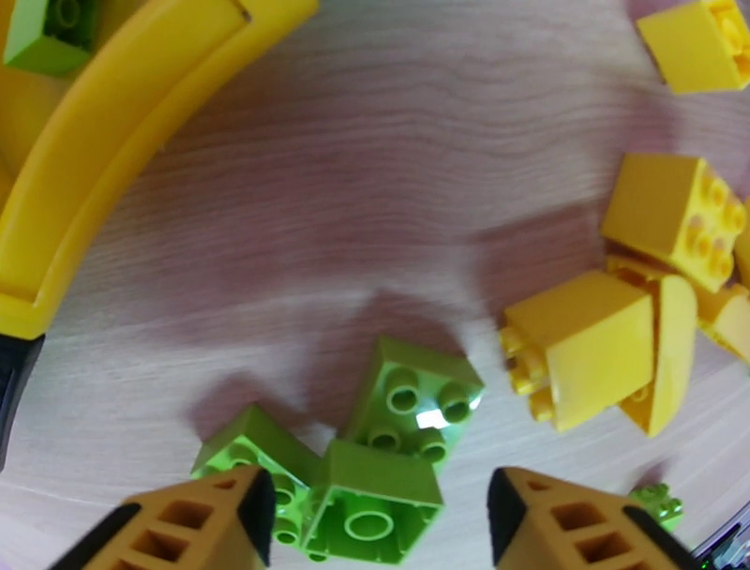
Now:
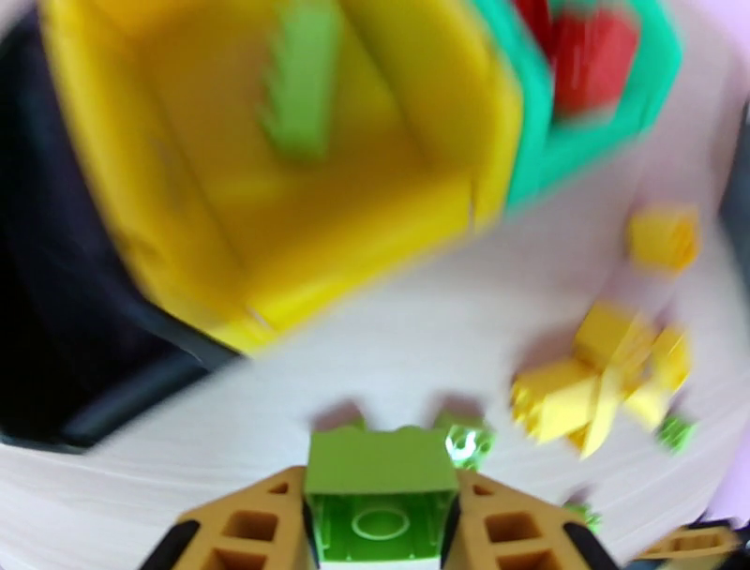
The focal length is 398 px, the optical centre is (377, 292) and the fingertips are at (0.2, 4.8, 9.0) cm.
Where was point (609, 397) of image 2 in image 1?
[681, 332]
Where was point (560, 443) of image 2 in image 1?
[609, 415]
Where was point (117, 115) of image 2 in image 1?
out of view
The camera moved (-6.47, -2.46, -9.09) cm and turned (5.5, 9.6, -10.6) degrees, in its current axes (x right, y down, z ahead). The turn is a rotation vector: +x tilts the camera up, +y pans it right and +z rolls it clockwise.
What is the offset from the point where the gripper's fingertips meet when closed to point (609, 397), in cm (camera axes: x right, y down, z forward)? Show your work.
Same point in image 1: (681, 332)
Lens distortion: too large to triangulate
Depth: about 20.2 cm
Right of the camera: about 14.2 cm
Down from the camera: about 6.4 cm
From the fingertips = (right, down, depth) - fingertips = (14.2, 6.4, 20.2) - (0.2, 4.8, 9.0) = (14.0, 1.6, 11.2) cm
Between the fingers? no
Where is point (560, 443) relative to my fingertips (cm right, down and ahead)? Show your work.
Same point in image 1: (609, 415)
Lens distortion: too large to triangulate
Depth: about 24.2 cm
Right of the camera: about 13.0 cm
Down from the camera: about 10.8 cm
From the fingertips = (right, down, depth) - fingertips = (13.0, 10.8, 24.2) - (0.2, 4.8, 9.0) = (12.8, 6.0, 15.2) cm
Between the fingers? no
